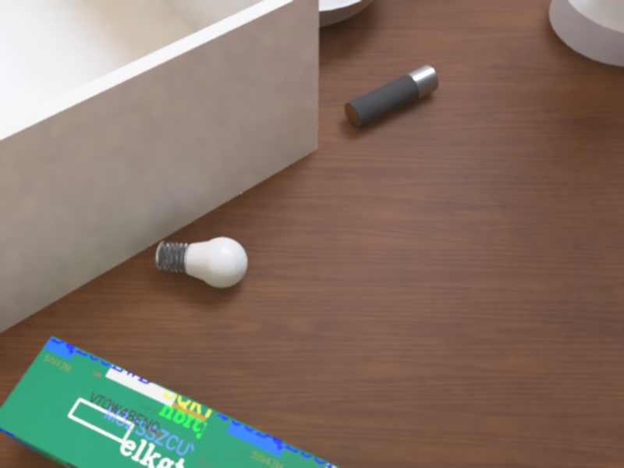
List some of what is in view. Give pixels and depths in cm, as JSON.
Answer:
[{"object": "battery", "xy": [391, 97], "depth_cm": 40.1}]

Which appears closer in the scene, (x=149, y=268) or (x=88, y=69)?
(x=149, y=268)

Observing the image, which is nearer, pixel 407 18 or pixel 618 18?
pixel 618 18

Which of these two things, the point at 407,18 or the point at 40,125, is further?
the point at 407,18

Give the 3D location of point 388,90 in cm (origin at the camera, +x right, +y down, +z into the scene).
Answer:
(5.0, -9.3, 40.2)

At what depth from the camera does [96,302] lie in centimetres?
34.2

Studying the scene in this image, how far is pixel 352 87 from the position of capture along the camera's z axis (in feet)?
1.407

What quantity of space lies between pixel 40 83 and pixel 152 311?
0.200 metres

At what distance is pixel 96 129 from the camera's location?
27.4 centimetres

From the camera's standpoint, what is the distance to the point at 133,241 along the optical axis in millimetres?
348

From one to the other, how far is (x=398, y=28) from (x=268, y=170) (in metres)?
0.167

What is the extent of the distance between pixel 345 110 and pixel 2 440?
273mm

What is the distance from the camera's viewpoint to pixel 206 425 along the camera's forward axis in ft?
0.870

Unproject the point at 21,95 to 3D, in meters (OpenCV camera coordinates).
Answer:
(-0.199, -0.095, 0.422)

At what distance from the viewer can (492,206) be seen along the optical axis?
37.5cm

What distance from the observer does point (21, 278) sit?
0.312 m

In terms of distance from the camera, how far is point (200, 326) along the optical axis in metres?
0.334

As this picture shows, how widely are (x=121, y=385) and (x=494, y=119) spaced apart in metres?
0.288
